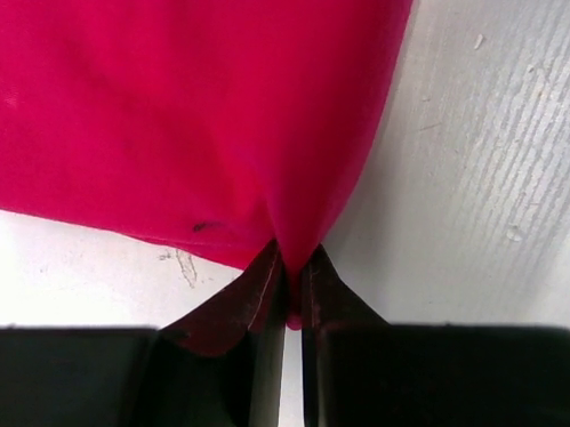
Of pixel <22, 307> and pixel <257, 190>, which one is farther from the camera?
pixel <22, 307>
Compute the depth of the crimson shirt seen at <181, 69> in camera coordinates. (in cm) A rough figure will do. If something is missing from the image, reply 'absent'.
13 centimetres
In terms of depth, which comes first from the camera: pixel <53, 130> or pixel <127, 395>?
pixel <127, 395>
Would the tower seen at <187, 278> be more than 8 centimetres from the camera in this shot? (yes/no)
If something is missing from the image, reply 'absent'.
absent
